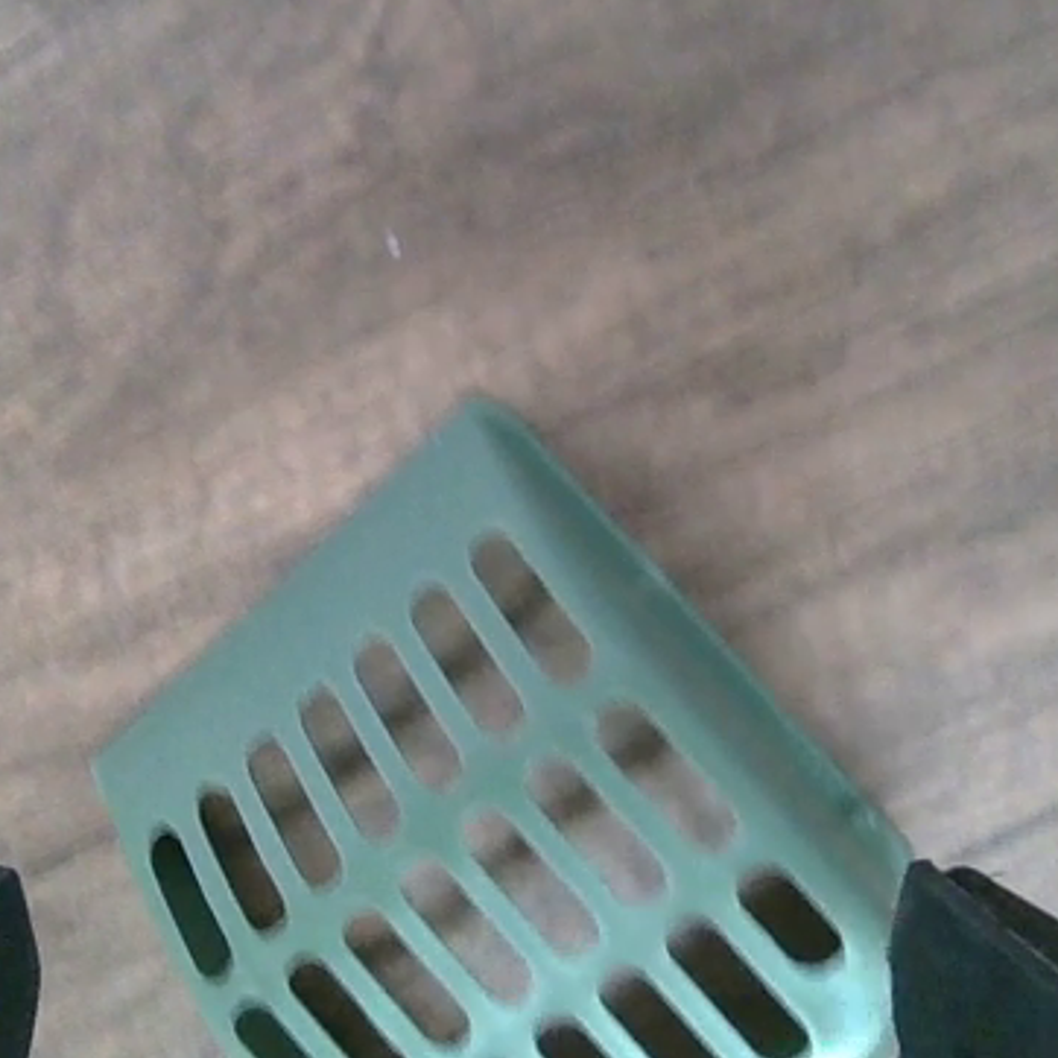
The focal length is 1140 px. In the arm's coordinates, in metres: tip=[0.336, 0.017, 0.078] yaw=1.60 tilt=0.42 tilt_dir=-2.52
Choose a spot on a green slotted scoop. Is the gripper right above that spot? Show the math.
Green slotted scoop: at (515, 892)
Going straight down, the gripper lands at: (558, 761)
Offset right in the picture ≈ -0.007 m
Offset up in the picture ≈ -0.021 m
Picture right, in the arm's axes = (cos(yaw), sin(yaw)) = (cos(1.60), sin(1.60)) = (-0.029, 1.000)
Picture up, in the arm's axes = (-sin(yaw), cos(yaw)) = (-1.000, -0.029)
Move = offset right * picture right + offset up * picture up = -0.007 * (-0.029, 1.000) + (-0.021) * (-1.000, -0.029) = (0.021, -0.006) m
New position = tip + move = (0.336, 0.017) + (0.021, -0.006) = (0.357, 0.011) m
Distance to move = sqrt(0.021^2 + (-0.006)^2) = 0.022 m
Lined up (within 0.02 m)? 0.022 >= 0.02, so no
